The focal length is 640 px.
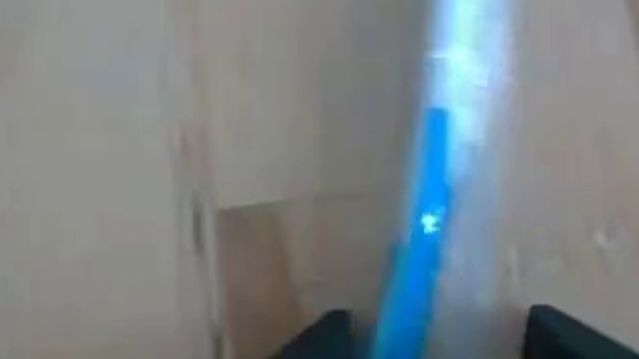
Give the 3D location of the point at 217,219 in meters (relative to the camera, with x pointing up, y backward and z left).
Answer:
(-0.007, -0.107, 0.016)

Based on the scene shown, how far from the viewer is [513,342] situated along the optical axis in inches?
3.70

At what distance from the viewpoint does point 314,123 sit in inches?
4.22

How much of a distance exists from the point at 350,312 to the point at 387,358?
0.011 metres

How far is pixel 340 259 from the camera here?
0.102 metres

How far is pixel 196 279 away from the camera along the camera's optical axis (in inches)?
4.14

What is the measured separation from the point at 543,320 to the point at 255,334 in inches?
1.77

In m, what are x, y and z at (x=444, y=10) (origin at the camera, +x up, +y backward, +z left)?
(0.028, -0.106, -0.021)

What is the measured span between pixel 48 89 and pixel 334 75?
0.162ft

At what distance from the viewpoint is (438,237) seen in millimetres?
98

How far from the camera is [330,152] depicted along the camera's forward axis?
106mm

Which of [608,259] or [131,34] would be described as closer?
[608,259]

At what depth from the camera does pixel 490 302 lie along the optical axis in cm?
9.7

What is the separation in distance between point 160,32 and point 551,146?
69 millimetres

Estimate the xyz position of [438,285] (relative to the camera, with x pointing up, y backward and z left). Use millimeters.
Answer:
(-17, -99, -19)

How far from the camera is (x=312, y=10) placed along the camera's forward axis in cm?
11.1

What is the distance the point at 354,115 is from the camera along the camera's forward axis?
10.6 centimetres

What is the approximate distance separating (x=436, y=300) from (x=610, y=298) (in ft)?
0.089
